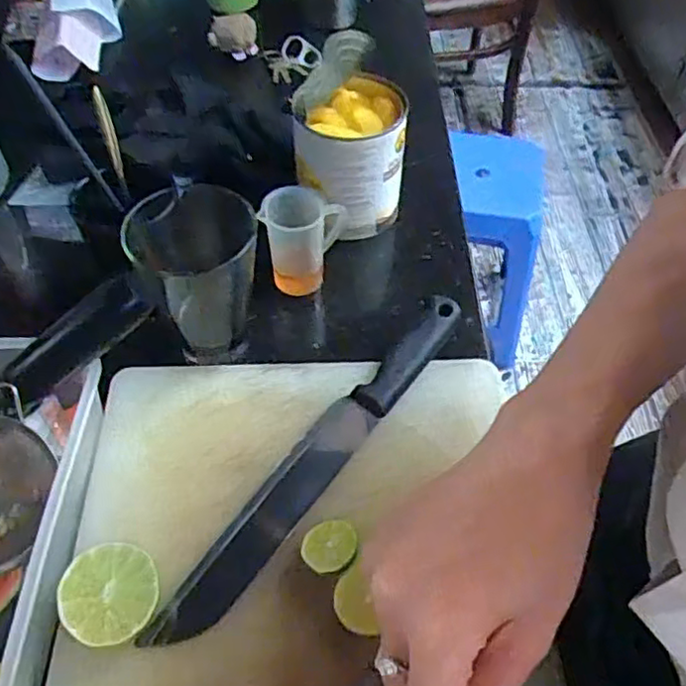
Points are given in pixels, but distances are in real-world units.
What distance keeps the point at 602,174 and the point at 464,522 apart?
2.033 meters

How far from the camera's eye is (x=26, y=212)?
64.5 centimetres

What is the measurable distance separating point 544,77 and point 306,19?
163.0 cm

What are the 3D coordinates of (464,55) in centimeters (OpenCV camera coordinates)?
(36.8, -87.2, 201.6)

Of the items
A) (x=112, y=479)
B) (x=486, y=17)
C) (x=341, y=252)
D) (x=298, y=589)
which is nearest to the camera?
(x=298, y=589)

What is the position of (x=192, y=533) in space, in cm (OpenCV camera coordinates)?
(-10.0, 12.8, 44.6)

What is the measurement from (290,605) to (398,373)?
180 mm

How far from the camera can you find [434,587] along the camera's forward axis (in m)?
0.220

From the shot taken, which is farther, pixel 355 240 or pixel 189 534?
pixel 355 240

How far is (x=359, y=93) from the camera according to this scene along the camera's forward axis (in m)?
0.590

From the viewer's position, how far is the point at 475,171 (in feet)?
4.353

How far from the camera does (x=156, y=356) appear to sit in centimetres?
52.0

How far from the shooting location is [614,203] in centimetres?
197.5

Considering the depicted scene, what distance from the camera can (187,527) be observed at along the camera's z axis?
447mm

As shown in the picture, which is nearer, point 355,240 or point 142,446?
point 142,446

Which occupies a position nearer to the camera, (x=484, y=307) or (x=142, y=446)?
(x=142, y=446)

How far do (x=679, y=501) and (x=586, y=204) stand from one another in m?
1.852

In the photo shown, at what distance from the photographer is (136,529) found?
447 millimetres

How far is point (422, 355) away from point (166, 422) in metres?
0.198

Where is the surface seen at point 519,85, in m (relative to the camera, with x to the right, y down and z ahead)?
(0.608, -0.883, 2.287)

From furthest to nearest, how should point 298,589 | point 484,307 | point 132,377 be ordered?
point 484,307
point 132,377
point 298,589

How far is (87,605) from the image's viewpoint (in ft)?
1.236
